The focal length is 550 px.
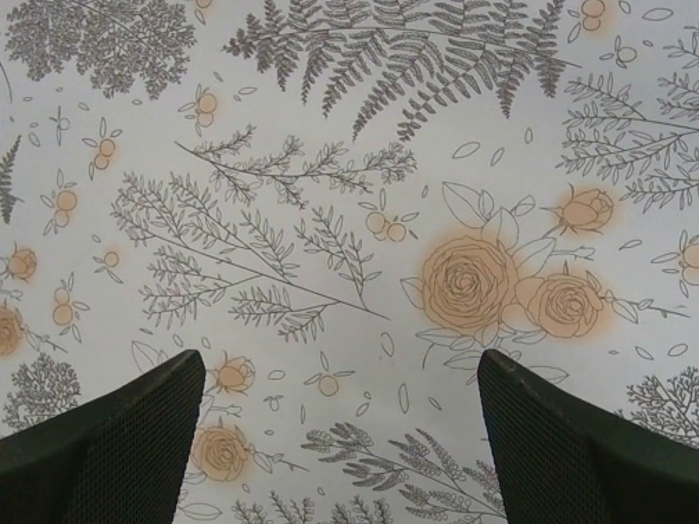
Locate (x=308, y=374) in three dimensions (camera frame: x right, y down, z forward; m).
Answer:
(-0.019, 0.052, 0.248)

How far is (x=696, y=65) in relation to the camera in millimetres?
217

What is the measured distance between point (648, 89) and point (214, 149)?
192 mm

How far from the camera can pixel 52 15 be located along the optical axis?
300mm

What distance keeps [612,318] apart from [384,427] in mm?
105

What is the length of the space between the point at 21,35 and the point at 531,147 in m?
0.280

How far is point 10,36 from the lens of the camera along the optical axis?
307 mm

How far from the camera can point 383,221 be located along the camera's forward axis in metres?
0.245

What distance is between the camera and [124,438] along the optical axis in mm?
95

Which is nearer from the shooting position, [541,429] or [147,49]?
[541,429]

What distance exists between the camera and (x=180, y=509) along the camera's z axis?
26.0 centimetres

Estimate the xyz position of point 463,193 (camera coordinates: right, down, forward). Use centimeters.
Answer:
(4.9, -2.9, 23.7)

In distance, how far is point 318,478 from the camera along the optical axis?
0.244 metres

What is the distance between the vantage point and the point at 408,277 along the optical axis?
0.788ft

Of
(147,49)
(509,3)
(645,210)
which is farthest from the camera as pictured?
(147,49)

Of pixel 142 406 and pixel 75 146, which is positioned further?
pixel 75 146

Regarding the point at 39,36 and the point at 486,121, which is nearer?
the point at 486,121

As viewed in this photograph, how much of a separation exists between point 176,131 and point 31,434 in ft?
0.697

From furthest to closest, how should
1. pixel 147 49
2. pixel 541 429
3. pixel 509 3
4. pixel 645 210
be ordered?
pixel 147 49 > pixel 509 3 > pixel 645 210 > pixel 541 429

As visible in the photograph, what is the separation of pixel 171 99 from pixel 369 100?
0.103 m

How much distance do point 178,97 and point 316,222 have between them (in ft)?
0.323

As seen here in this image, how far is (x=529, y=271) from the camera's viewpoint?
227 millimetres

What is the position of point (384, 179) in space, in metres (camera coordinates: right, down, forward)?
(0.016, -0.037, 0.246)
